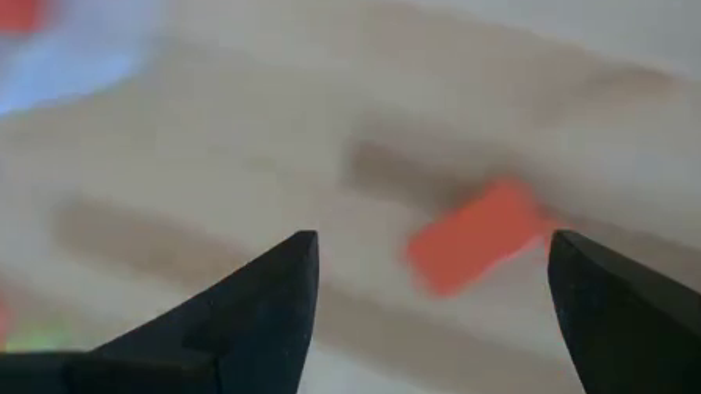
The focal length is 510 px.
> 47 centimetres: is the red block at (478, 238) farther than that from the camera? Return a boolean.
false
